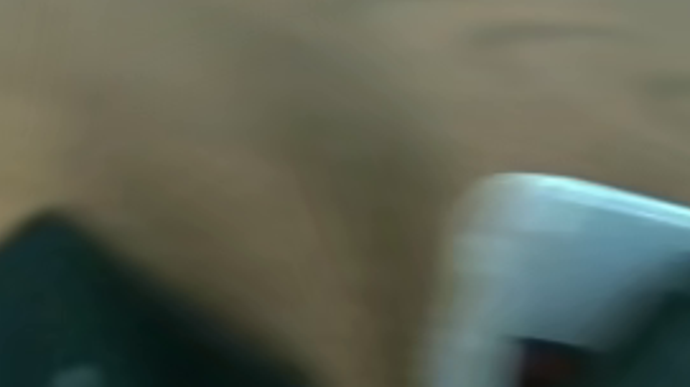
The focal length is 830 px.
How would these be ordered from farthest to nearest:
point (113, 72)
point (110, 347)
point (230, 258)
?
point (113, 72)
point (230, 258)
point (110, 347)

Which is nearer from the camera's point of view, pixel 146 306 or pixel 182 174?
pixel 146 306

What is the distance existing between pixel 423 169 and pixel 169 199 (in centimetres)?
13.5

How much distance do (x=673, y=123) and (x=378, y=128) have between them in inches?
6.90

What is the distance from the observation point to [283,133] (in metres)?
0.442

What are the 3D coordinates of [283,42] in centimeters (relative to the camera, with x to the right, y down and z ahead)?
(-3.5, -8.3, 46.8)

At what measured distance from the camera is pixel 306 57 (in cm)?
46.6

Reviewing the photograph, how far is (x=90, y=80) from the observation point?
1.426 feet

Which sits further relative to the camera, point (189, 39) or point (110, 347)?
point (189, 39)

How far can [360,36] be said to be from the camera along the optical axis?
479 mm

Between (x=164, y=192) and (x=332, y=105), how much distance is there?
0.104 metres

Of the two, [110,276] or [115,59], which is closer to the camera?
[110,276]

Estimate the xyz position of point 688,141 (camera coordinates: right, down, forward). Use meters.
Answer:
(0.195, -0.029, 0.488)

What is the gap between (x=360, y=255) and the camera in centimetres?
41.8

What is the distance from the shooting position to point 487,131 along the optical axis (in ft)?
1.529

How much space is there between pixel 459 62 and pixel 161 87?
0.552ft

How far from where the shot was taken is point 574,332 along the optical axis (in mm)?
370

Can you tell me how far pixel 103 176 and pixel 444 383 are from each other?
0.646 ft

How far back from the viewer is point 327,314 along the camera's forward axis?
1.315 ft

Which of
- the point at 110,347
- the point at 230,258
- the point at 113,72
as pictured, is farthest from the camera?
the point at 113,72

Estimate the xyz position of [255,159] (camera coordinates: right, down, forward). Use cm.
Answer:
(-4.7, -1.7, 43.2)

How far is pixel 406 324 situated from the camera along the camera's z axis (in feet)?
1.331

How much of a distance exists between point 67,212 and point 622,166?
0.299 m
